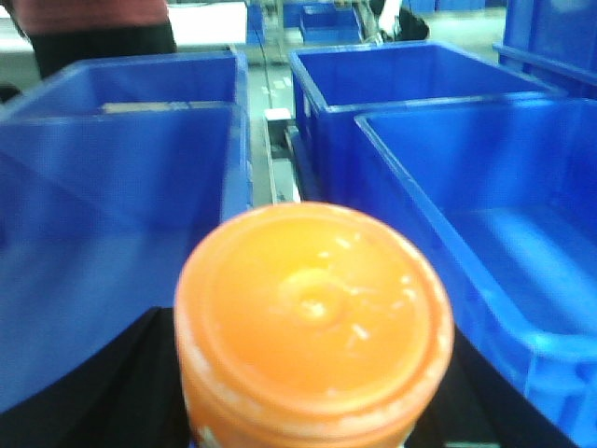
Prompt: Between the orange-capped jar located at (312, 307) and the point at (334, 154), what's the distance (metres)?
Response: It's about 0.602 m.

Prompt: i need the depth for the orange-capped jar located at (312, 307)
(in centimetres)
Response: The depth is 8.1 cm.

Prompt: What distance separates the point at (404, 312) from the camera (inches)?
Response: About 3.2 in.

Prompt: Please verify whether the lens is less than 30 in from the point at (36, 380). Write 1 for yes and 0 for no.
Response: 1

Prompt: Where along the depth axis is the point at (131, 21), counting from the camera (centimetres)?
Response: Close to 102.5 cm.

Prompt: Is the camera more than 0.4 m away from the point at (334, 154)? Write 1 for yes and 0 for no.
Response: 1

